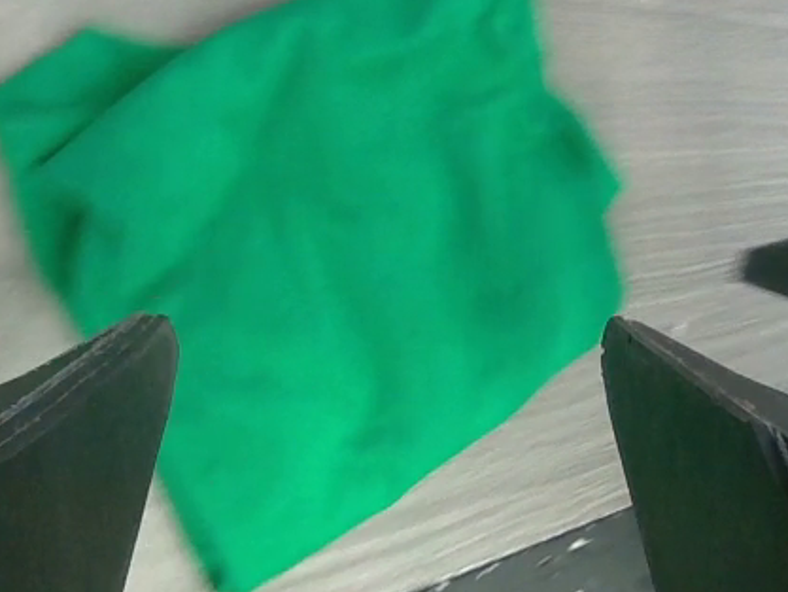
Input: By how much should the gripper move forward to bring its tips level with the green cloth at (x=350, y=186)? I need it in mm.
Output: 116 millimeters
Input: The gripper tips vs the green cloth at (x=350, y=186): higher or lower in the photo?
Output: lower
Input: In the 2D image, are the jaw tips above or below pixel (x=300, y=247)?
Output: below
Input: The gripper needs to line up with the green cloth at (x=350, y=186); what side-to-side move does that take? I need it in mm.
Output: left 16 millimeters
